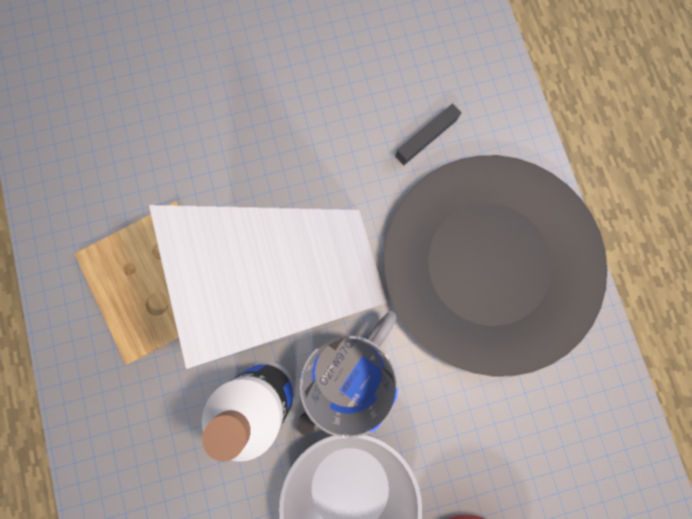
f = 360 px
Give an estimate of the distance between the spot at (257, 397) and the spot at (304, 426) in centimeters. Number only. 10.2
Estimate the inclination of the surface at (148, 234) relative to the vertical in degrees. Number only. 90
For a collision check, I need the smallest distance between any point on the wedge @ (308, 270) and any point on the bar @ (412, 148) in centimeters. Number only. 7.2
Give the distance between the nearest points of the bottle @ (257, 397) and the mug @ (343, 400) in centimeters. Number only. 1.6
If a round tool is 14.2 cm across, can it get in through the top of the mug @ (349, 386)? No
